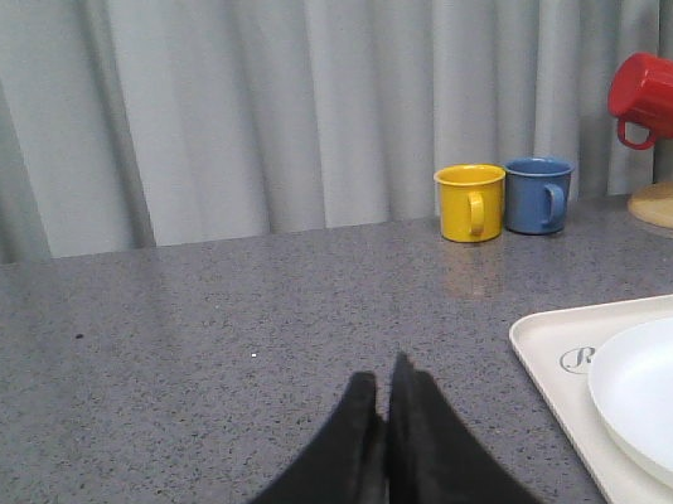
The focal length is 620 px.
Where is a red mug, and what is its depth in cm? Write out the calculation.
Pixel: (658, 93)
Opposite edges: (644, 148), (667, 59)
Size in pixels = sqrt((667 - 644)**2 + (148 - 59)**2) = 92 px
Actual size ~ 9.2 cm
Depth = focal length * actual size / size in pixels = 620 * 9.2 / 92 = 62.0 cm
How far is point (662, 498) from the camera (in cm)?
31.8
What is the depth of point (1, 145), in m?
0.67
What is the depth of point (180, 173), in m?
0.70
